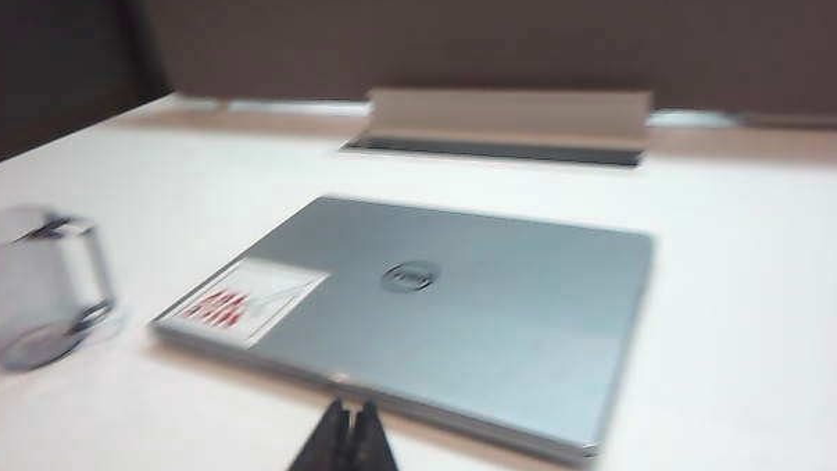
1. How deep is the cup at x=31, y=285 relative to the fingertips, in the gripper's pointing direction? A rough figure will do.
0.27 m.
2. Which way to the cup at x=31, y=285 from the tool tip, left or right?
Left.
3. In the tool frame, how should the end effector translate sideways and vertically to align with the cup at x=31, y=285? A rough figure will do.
Left: 0.26 m and down: 0.21 m.
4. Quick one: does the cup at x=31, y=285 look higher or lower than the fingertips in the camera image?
Higher.
